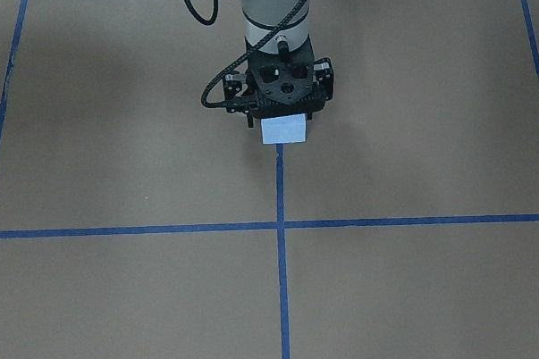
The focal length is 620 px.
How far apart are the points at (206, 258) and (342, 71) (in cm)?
34.1
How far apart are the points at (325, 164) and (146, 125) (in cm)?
26.4
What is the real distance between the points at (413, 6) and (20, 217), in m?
0.659
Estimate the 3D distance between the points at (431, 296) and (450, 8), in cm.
46.8
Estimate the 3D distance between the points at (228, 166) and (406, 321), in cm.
32.0
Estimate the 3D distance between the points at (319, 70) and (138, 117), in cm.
28.2
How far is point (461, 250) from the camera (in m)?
0.832
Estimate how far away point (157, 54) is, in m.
0.932
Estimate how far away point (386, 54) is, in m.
0.957
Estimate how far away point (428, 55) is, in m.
0.960
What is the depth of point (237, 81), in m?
0.782
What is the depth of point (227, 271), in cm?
80.7
